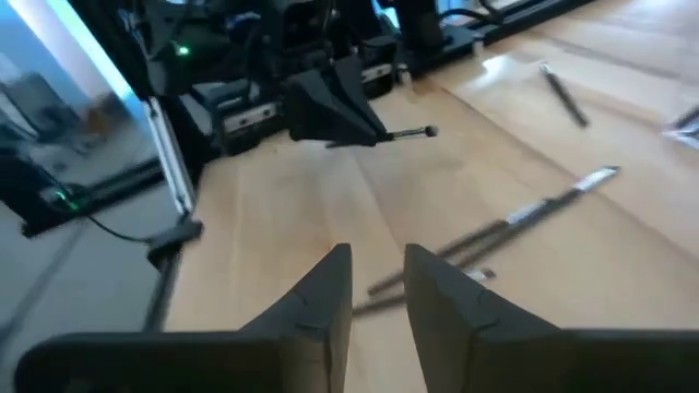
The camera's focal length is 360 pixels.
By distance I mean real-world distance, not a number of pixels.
[INFO] Distance (the point at <201, 242>, the point at <623, 269>): 33.6 cm
[INFO] distance from the point at <493, 278> to the point at <274, 216>: 20.7 cm
[INFO] farther object (the point at <63, 38> | the point at <623, 269>): The point at <63, 38>
